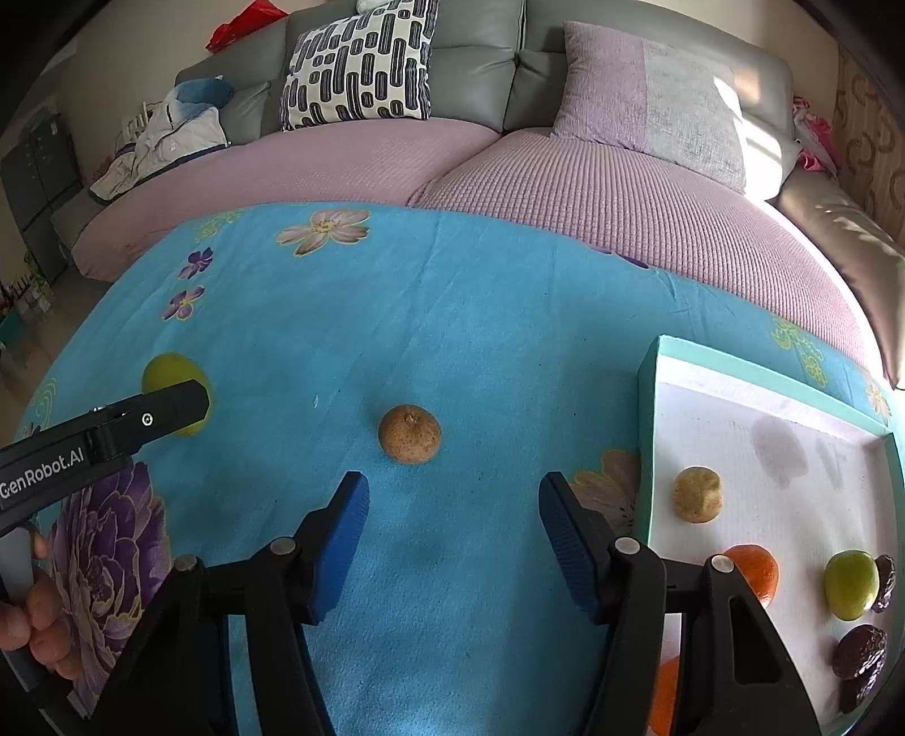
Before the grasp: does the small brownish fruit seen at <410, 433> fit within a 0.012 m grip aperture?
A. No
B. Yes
A.
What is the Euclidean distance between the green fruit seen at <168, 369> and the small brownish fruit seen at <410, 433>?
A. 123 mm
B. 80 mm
A.
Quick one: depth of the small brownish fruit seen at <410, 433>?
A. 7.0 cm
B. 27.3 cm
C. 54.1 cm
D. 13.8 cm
D.
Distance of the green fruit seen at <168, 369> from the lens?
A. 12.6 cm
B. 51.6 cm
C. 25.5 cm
A.
